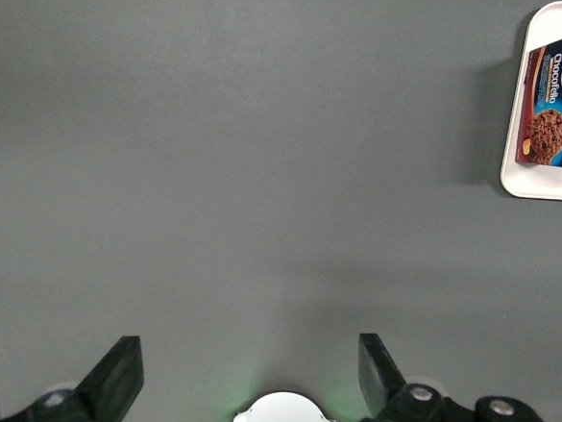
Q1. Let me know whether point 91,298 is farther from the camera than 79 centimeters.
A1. No.

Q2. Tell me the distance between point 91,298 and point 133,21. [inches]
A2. 15.7

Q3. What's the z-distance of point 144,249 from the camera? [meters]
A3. 0.550

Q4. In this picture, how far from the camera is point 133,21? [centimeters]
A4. 45.5

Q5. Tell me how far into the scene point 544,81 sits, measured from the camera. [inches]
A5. 16.8

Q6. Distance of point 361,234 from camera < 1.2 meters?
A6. Yes.

